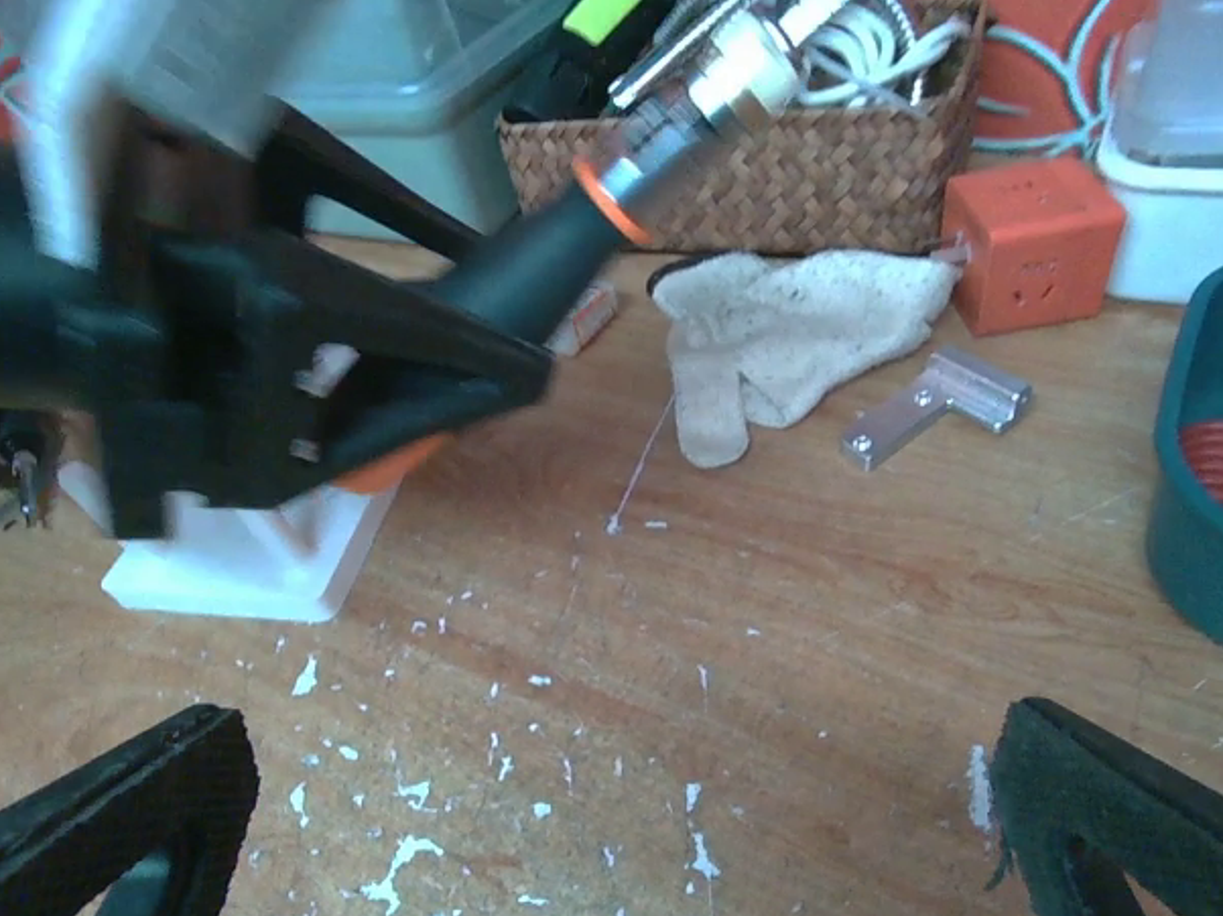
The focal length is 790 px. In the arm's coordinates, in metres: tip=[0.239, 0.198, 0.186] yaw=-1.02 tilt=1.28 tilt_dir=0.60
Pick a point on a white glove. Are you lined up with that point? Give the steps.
White glove: pixel (764, 338)
Going straight down, the gripper lands: below the picture
Error right in the picture ~ 0.045 m
Error up in the picture ~ 0.281 m
Picture right, in the arm's axes = (cos(yaw), sin(yaw)) = (cos(-1.02), sin(-1.02)) = (0.523, -0.852)
Picture up, in the arm's axes = (-sin(yaw), cos(yaw)) = (0.852, 0.523)
Move = error right * picture right + error up * picture up = 0.045 * (0.523, -0.852) + 0.281 * (0.852, 0.523) = (0.263, 0.109) m
New position = tip + move = (0.239, 0.198) + (0.263, 0.109) = (0.502, 0.307) m
Length of the move = sqrt(0.263**2 + 0.109**2) = 0.285 m
Lined up (within 0.02 m)? 0.285 >= 0.02, so no
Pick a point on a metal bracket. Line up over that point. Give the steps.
Metal bracket: pixel (961, 384)
Going straight down, the gripper lands: below the picture
Error right in the picture ~ 0.126 m
Error up in the picture ~ 0.235 m
Picture right, in the arm's axes = (cos(yaw), sin(yaw)) = (cos(-1.02), sin(-1.02)) = (0.523, -0.852)
Picture up, in the arm's axes = (-sin(yaw), cos(yaw)) = (0.852, 0.523)
Move = error right * picture right + error up * picture up = 0.126 * (0.523, -0.852) + 0.235 * (0.852, 0.523) = (0.266, 0.016) m
New position = tip + move = (0.239, 0.198) + (0.266, 0.016) = (0.505, 0.214) m
Length of the move = sqrt(0.266**2 + 0.016**2) = 0.266 m
Lined up already (within 0.02 m)? 0.266 >= 0.02, so no
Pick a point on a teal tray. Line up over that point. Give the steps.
Teal tray: pixel (1211, 561)
Going straight down, the gripper lands: below the picture
Error right in the picture ~ 0.160 m
Error up in the picture ~ 0.108 m
Picture right, in the arm's axes = (cos(yaw), sin(yaw)) = (cos(-1.02), sin(-1.02)) = (0.523, -0.852)
Picture up, in the arm's axes = (-sin(yaw), cos(yaw)) = (0.852, 0.523)
Move = error right * picture right + error up * picture up = 0.160 * (0.523, -0.852) + 0.108 * (0.852, 0.523) = (0.176, -0.080) m
New position = tip + move = (0.239, 0.198) + (0.176, -0.080) = (0.415, 0.118) m
Length of the move = sqrt(0.176**2 + (-0.080)**2) = 0.193 m
Lined up already (within 0.02 m)? 0.193 >= 0.02, so no
